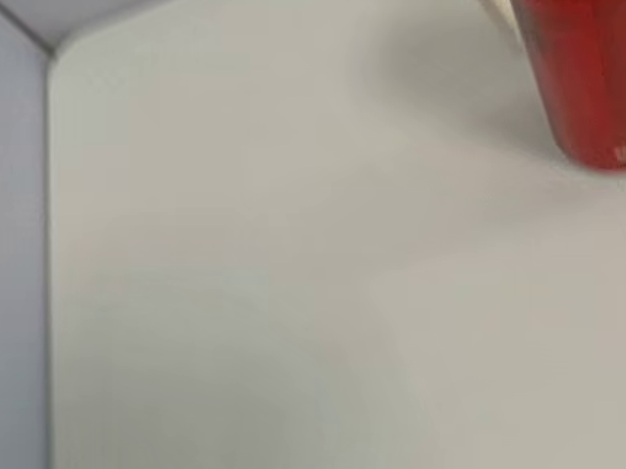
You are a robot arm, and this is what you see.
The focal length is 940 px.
A string stretched from point (583,276) to point (522,458) would measure 8.0 cm.
The depth at point (233,389) is 44.2 cm.
Measured in 3D, the distance from point (71,270) to point (385,138) is 18.5 cm.
When point (481,173) and point (71,270) are compared by camera distance, the farther is point (71,270).
Looking through the camera, point (385,138) is about 46.2 cm away.
The distance from the camera to point (450,360) comes out to 40.8 cm.
